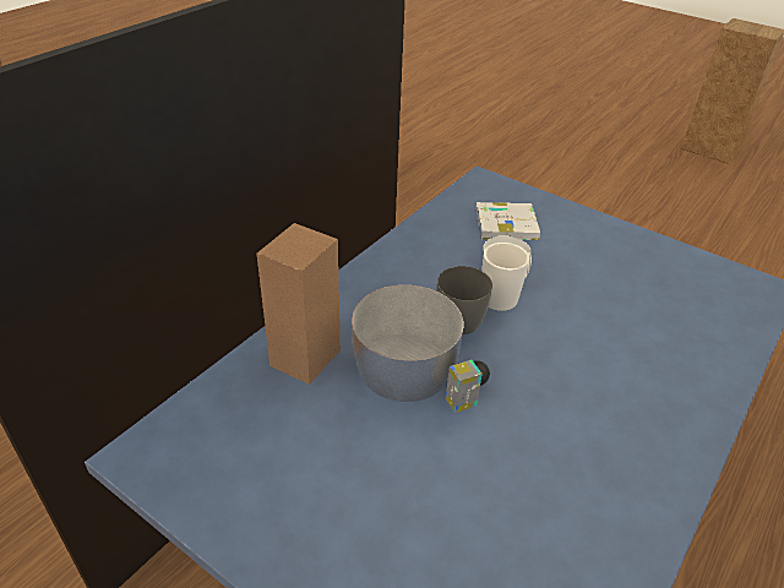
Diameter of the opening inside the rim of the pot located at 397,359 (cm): 18.2
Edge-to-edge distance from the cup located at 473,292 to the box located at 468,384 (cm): 12.7
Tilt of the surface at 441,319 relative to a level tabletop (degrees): 85
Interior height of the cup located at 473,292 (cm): 9.0
